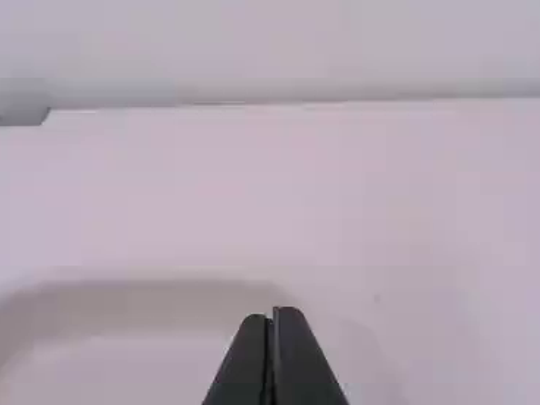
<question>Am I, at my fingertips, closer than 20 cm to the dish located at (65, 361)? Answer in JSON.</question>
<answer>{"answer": false}</answer>
